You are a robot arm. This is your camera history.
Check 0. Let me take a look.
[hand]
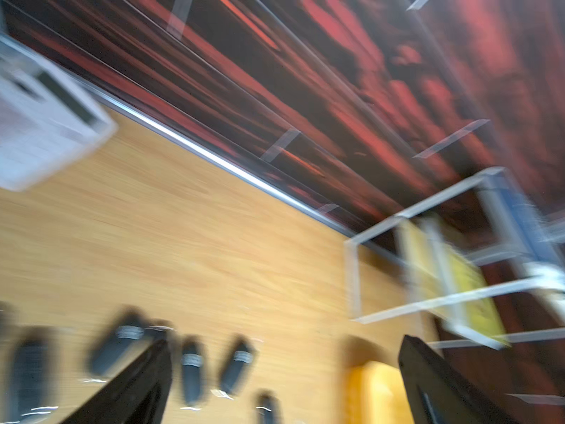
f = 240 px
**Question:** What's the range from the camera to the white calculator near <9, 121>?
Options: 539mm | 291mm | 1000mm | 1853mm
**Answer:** 291mm

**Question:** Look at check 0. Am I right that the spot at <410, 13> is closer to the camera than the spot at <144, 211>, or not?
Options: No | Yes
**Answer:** Yes

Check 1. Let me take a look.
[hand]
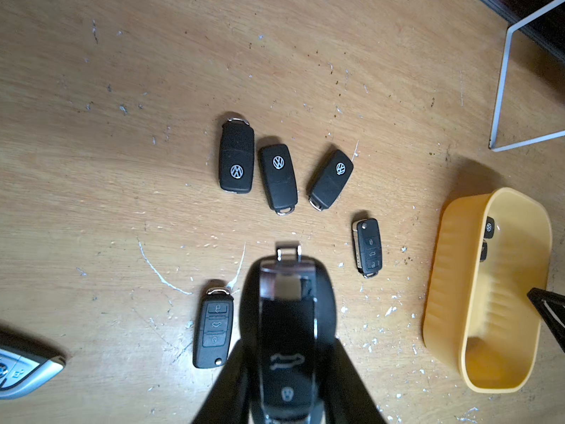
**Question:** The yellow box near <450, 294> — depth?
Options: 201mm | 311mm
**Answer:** 311mm

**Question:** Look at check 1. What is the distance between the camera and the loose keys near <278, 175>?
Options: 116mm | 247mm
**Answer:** 247mm

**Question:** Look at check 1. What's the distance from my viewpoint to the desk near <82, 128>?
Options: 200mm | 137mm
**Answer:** 200mm

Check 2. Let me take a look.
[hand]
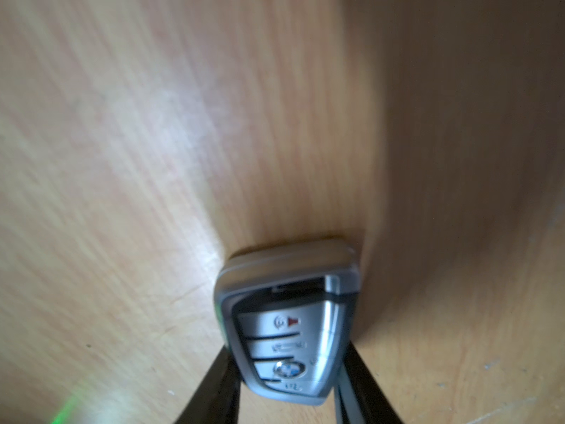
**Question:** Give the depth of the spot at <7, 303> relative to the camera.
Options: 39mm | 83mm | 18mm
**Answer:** 83mm

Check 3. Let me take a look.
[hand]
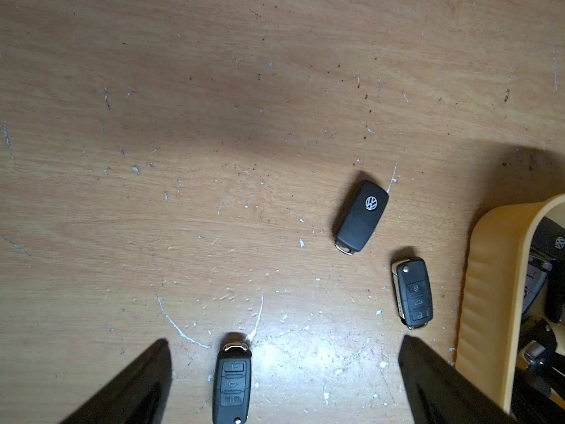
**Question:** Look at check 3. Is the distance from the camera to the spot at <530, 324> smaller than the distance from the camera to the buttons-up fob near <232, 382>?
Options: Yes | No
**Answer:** No

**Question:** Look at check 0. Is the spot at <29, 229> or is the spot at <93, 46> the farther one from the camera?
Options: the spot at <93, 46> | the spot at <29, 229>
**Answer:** the spot at <93, 46>

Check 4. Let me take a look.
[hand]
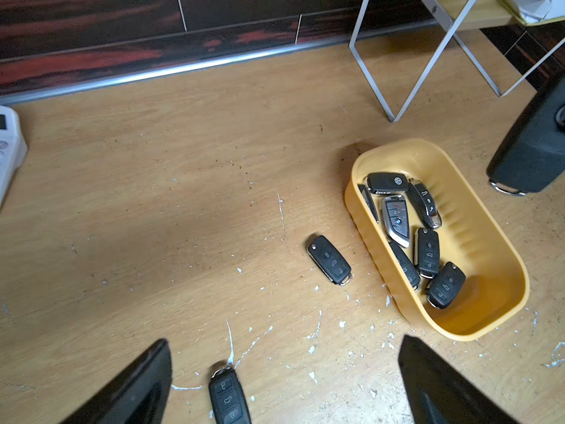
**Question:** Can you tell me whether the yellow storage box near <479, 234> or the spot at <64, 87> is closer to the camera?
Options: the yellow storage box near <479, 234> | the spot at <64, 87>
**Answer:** the yellow storage box near <479, 234>

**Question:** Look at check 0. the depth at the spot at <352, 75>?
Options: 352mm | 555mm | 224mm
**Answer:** 352mm

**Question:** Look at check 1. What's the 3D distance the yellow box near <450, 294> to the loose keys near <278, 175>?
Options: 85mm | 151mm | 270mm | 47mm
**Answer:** 270mm

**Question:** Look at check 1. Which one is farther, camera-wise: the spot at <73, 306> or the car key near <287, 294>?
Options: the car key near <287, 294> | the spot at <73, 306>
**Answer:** the spot at <73, 306>

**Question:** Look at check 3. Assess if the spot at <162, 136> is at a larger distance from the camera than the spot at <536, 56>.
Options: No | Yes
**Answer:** No

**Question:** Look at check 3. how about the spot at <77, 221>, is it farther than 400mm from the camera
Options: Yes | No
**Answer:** No

